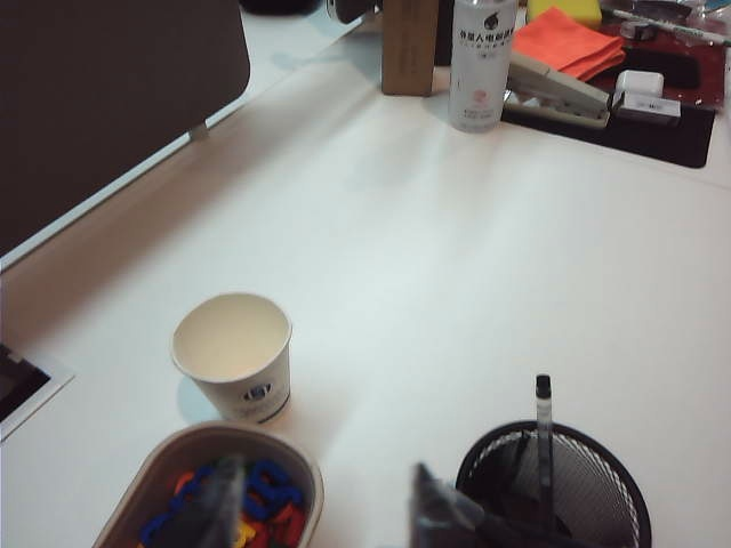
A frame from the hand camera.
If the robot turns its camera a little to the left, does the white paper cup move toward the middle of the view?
yes
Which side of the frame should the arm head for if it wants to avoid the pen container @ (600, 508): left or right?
left
